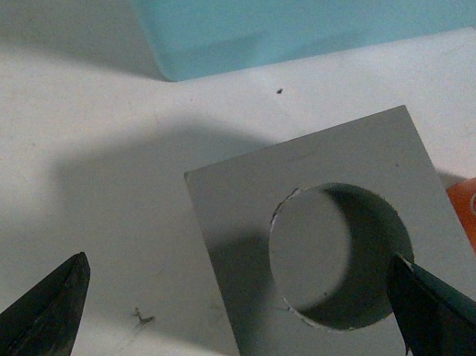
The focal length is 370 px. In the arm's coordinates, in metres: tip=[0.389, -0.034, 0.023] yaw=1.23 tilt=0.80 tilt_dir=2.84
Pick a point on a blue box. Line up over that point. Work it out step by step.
Blue box: at (216, 13)
Spot straight below the gripper: (223, 263)
Error right in the image ≈ -0.003 m
Error up in the image ≈ 0.106 m
Image right, in the arm's axes = (cos(yaw), sin(yaw)) = (cos(1.23), sin(1.23)) = (0.334, 0.942)
Image up, in the arm's axes = (-sin(yaw), cos(yaw)) = (-0.942, 0.334)
Move = error right · image right + error up · image up = -0.003 · (0.334, 0.942) + 0.106 · (-0.942, 0.334) = (-0.101, 0.033) m
Target = tip + move = (0.389, -0.034) + (-0.101, 0.033) = (0.288, -0.001) m
Length of the move = √((-0.101)² + 0.033²) = 0.106 m
Lined up before moving (within 0.02 m)? 0.106 ≥ 0.02, so no
